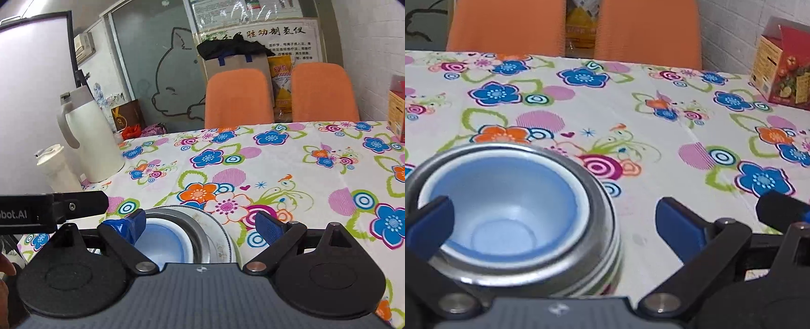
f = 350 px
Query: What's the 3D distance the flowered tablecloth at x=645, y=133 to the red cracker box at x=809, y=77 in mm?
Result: 408 mm.
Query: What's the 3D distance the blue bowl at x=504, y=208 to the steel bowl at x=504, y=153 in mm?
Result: 45 mm.
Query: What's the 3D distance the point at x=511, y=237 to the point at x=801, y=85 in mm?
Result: 629 mm.
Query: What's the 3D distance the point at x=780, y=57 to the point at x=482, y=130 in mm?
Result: 550 mm.
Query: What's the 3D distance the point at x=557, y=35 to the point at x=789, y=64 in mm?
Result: 669 mm.
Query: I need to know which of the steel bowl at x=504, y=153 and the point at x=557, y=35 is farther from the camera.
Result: The point at x=557, y=35.
